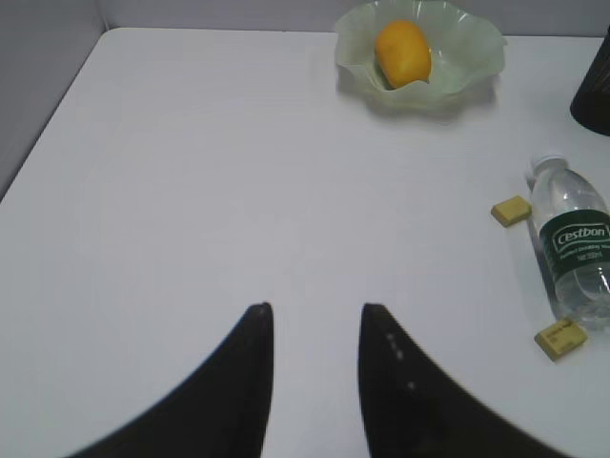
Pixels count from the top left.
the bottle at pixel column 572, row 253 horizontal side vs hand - right
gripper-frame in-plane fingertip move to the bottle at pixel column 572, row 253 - right by 8.1 inches / down by 3.6 inches
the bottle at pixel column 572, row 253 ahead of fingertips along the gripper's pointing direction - 9.3 inches
